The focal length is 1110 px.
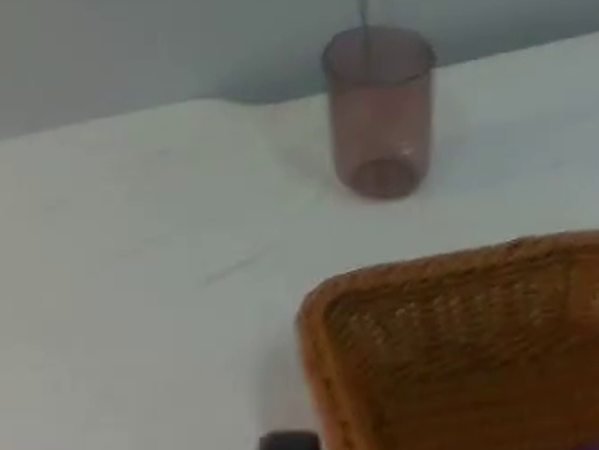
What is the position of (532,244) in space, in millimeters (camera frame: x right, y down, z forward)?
(125, 10, 594)

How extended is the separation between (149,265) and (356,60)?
185 mm

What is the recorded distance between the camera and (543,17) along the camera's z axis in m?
0.905

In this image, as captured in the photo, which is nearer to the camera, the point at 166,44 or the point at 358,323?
the point at 358,323

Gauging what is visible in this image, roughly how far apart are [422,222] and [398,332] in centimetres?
13.8

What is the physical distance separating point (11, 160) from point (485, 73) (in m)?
0.360

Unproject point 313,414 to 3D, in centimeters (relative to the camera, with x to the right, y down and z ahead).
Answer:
(0.7, 10.1, 59.6)

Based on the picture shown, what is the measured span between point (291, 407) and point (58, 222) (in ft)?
0.755

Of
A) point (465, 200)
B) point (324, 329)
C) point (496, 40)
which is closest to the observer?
point (324, 329)

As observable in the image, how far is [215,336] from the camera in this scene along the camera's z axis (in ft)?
2.123

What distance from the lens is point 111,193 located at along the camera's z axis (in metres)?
0.762

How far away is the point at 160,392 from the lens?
0.616m

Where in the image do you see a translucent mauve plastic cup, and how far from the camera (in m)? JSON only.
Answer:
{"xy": [382, 113], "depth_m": 0.685}

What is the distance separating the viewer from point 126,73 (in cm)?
82.0

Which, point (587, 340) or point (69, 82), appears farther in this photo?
point (69, 82)

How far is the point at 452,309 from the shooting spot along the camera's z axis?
1.956 feet

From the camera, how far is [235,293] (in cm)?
67.6

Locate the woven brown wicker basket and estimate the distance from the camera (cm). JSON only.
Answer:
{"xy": [369, 376], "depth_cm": 59.1}

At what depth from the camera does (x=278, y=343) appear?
2.096 ft
